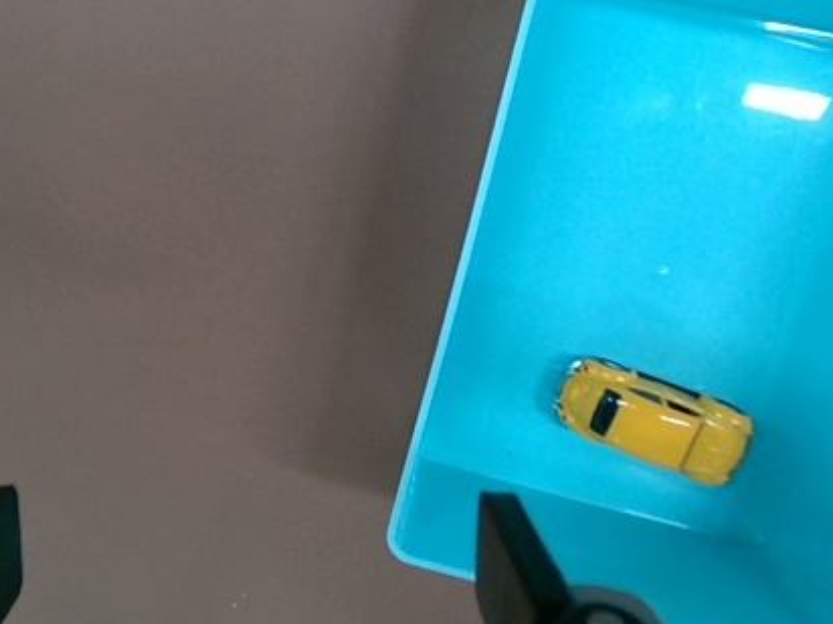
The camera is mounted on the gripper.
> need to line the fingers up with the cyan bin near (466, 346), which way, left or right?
Right
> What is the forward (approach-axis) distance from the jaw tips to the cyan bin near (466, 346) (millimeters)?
Around 295 millimeters
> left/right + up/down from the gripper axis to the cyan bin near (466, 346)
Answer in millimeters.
Right: 108 millimeters; down: 47 millimeters
